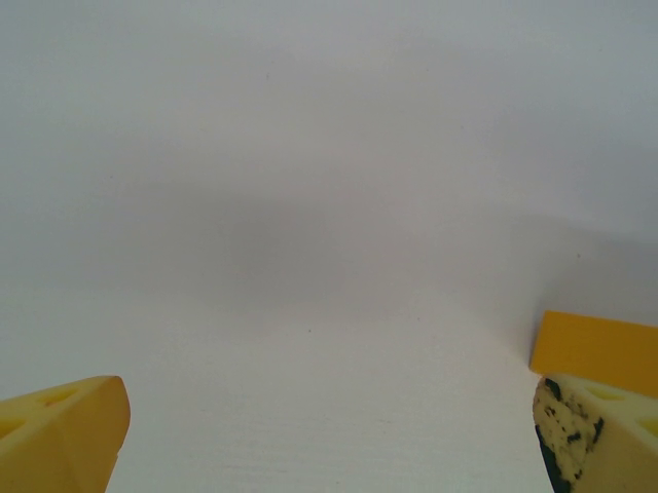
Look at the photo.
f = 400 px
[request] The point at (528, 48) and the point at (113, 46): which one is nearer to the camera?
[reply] The point at (113, 46)
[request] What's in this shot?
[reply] A mostly bare white surface with an orange block partly in view at the right edge and two yellow gripper fingers at the bottom corners, the right one with dark patches.
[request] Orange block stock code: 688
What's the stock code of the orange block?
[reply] The orange block's stock code is 688.
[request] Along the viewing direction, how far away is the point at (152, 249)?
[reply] Around 9.5 in
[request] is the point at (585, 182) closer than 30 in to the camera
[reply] Yes
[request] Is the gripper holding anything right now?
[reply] No, nothing between the fingers
